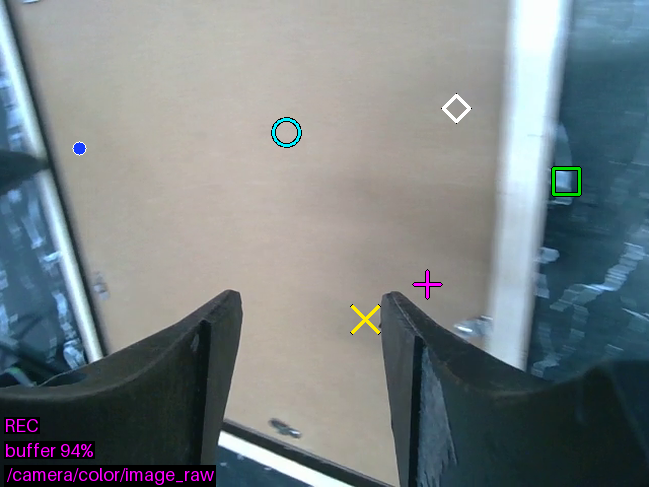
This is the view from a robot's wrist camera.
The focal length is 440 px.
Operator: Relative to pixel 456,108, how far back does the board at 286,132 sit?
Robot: 4.5 cm
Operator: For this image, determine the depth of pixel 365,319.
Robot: 23.8 cm
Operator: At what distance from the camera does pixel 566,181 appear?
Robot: 17.2 cm
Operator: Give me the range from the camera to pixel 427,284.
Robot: 21.5 cm
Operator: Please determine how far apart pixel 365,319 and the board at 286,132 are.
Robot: 10.7 cm
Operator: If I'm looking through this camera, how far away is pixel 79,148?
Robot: 32.0 cm
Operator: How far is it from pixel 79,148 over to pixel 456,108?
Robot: 27.1 cm
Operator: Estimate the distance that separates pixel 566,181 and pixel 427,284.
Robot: 7.7 cm
